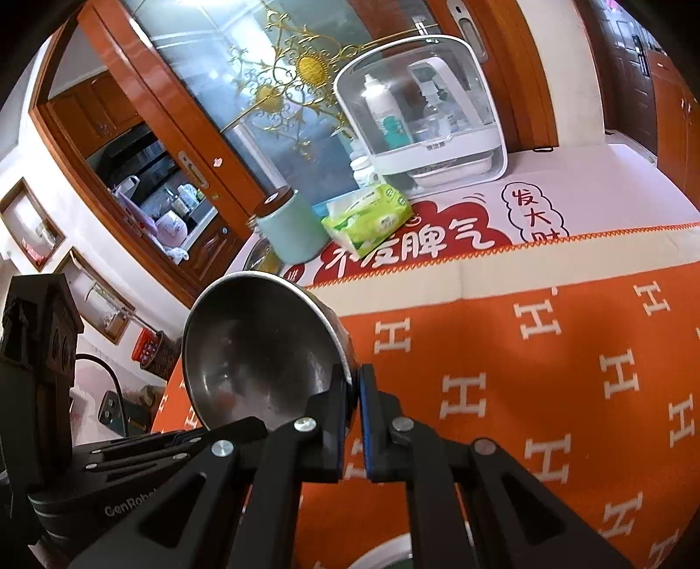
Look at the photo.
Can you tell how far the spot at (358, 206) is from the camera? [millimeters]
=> 432 mm.
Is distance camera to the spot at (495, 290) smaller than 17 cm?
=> No.
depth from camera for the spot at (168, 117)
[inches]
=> 20 in.
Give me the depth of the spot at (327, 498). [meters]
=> 0.22 m.
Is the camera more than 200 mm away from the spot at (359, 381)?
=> No.
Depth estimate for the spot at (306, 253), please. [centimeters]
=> 51 cm.
